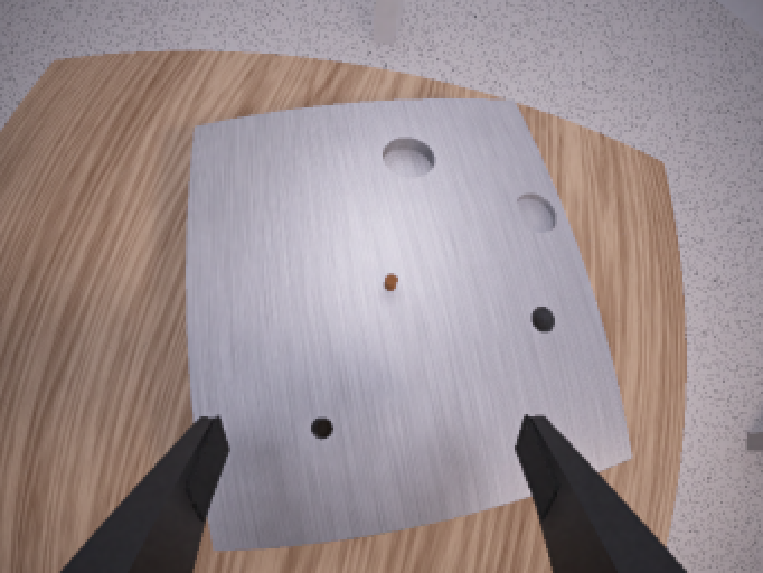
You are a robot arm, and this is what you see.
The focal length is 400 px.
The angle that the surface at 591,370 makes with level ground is 0 deg.
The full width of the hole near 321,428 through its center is 9 mm.
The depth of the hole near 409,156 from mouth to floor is 9 mm.
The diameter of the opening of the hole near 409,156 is 27 mm.
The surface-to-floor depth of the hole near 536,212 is 5 mm.
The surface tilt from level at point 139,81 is 0 deg.
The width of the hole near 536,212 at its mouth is 23 mm.
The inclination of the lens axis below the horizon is 69 deg.
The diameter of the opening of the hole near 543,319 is 13 mm.
